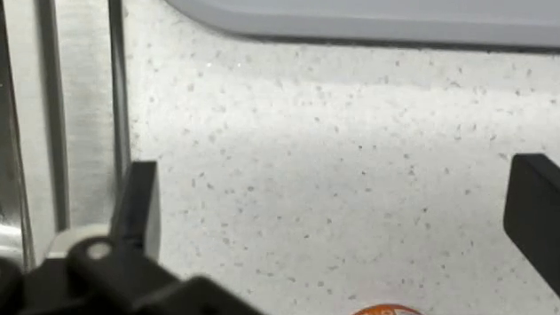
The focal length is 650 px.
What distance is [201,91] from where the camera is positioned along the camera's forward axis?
0.282 metres

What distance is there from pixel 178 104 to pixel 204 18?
45mm

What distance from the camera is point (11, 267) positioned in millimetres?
106

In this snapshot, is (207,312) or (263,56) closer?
(207,312)

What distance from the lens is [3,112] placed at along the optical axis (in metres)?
0.396

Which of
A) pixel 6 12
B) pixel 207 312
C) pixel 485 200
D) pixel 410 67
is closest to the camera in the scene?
pixel 207 312

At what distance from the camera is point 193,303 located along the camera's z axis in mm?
94

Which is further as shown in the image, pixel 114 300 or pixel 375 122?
pixel 375 122

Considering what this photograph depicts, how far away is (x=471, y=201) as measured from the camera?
0.317 meters

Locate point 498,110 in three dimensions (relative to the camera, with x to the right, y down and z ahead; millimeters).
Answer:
(97, -22, 303)

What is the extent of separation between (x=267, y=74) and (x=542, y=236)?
15.4cm

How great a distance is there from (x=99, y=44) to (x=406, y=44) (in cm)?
13.2

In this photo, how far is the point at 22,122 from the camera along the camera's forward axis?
0.914ft

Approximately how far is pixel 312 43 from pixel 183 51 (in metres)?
0.056

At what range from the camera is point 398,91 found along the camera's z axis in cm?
29.4

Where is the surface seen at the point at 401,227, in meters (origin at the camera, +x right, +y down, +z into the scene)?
(0.057, 0.033, 0.317)

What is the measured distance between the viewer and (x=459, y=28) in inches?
10.69

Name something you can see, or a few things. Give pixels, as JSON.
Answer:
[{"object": "orange can", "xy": [386, 312]}]
